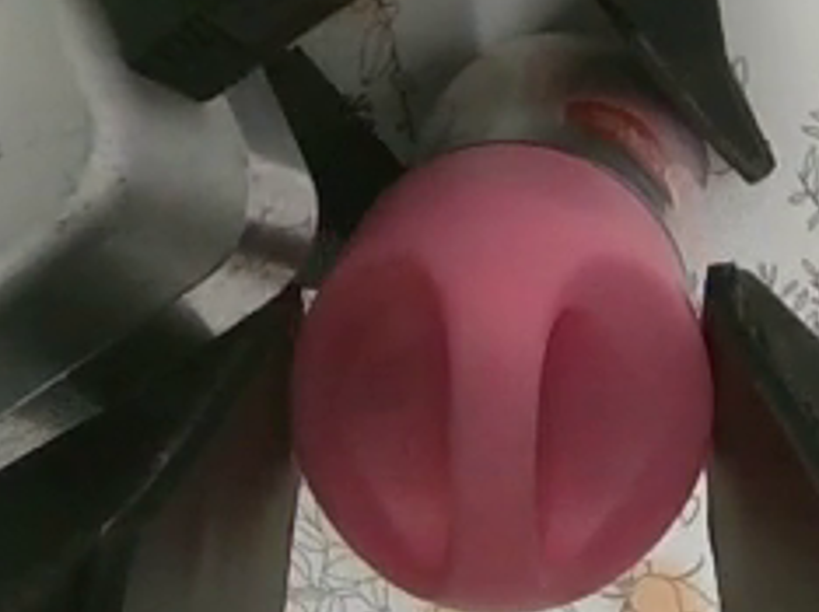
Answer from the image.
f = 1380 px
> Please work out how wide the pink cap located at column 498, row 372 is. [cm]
3.9 cm
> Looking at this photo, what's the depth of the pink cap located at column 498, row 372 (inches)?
4.8 in
